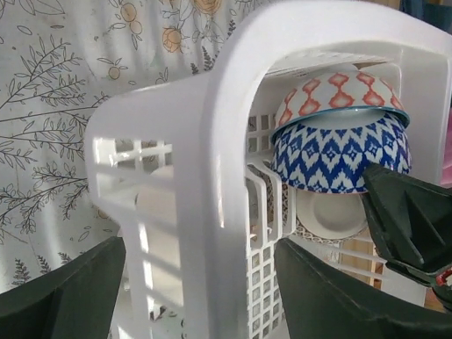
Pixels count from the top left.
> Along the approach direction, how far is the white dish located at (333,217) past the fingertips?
8.7 centimetres
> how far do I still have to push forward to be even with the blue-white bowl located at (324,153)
10.2 centimetres
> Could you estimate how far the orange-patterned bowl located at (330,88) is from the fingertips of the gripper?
16.1 centimetres
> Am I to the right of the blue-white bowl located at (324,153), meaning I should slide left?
no
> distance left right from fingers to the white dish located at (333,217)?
10.9 centimetres to the right
